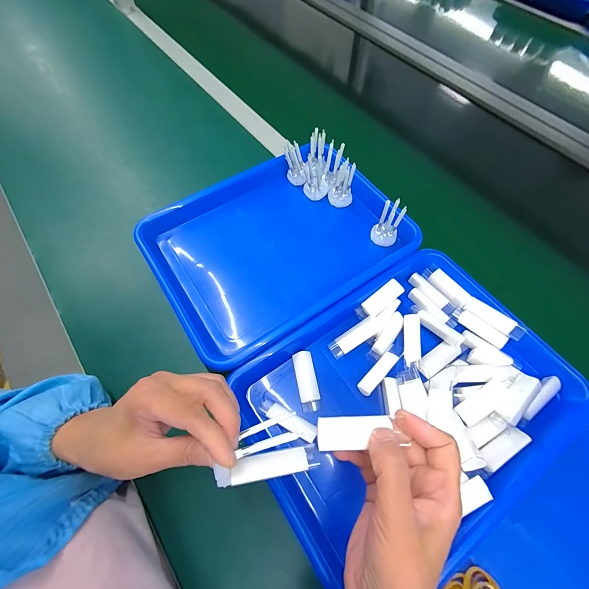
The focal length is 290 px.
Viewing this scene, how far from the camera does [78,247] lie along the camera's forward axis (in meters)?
1.074

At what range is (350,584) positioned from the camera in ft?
0.627

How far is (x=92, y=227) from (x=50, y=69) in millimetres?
489

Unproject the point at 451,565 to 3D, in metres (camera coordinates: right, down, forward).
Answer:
(0.133, 0.229, 0.248)

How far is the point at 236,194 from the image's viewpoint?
454mm

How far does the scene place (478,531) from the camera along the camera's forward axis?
0.256 metres

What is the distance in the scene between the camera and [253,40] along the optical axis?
58.20 inches

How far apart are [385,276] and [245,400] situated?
0.753 feet

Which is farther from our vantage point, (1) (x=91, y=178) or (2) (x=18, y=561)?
(1) (x=91, y=178)

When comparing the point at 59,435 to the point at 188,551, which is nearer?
the point at 59,435

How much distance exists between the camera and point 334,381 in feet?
1.114

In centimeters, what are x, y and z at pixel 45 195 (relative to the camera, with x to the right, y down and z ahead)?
(-79.8, -31.7, 93.8)

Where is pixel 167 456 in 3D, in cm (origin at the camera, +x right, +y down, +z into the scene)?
(-8.8, 11.3, 20.4)

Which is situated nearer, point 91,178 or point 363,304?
point 363,304

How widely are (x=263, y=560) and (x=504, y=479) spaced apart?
241 mm

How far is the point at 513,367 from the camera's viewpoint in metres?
0.330

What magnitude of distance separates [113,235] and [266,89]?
3.836ft

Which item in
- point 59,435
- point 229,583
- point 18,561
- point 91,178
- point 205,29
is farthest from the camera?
point 205,29

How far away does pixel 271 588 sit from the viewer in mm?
269

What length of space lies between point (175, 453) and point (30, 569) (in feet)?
0.306

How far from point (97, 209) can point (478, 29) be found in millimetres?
1469

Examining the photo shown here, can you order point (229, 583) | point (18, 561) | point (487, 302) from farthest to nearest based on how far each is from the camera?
point (487, 302), point (229, 583), point (18, 561)

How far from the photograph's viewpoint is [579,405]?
309mm
